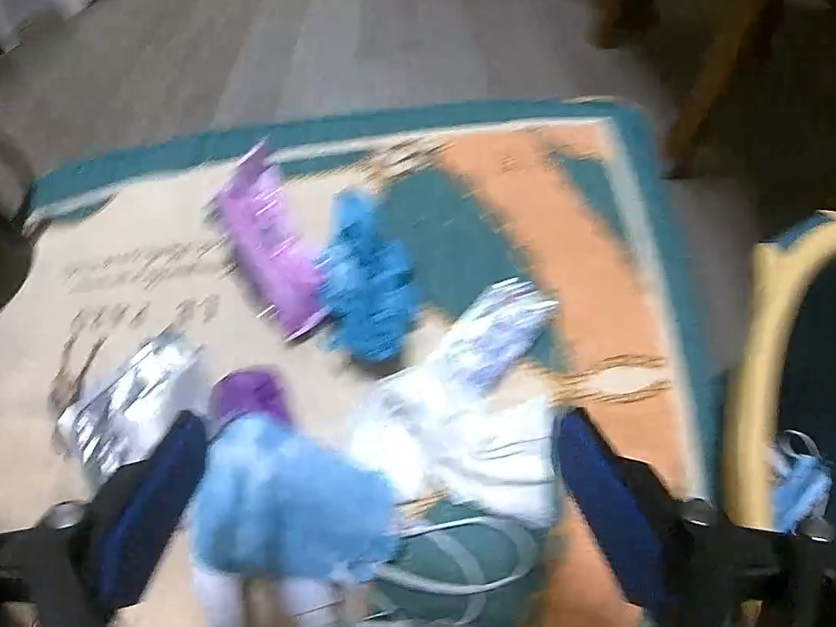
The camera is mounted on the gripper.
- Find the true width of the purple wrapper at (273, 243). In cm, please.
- 3.7 centimeters
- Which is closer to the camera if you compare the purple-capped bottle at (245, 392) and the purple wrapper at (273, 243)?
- the purple-capped bottle
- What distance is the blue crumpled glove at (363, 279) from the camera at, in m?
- 0.209 meters
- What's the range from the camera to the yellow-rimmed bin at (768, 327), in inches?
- 6.1 inches
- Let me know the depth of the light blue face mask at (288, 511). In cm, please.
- 14.3 centimeters
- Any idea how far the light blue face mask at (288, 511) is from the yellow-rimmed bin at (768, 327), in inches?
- 8.2 inches
